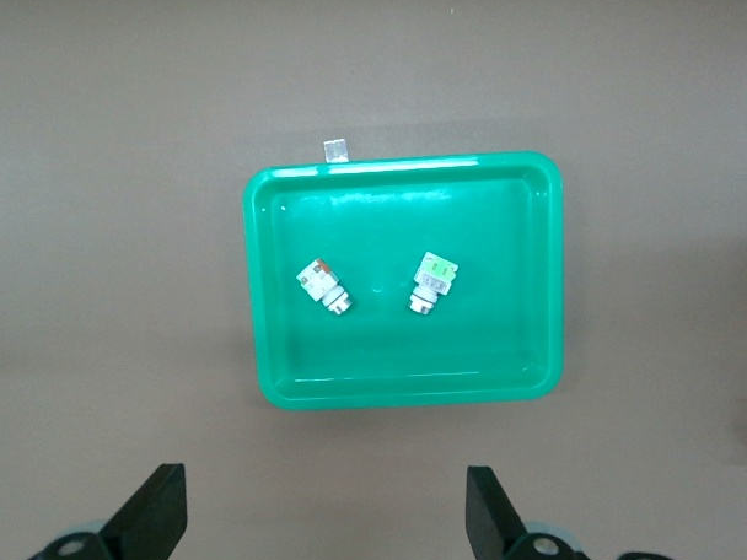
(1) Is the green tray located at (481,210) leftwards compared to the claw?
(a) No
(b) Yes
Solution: a
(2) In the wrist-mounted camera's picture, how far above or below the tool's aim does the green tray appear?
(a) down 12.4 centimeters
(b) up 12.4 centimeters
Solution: b
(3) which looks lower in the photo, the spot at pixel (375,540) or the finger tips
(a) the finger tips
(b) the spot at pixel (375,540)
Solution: b
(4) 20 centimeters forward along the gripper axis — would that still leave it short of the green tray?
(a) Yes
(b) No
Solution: a
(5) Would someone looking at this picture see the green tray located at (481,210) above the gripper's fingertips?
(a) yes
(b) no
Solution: a
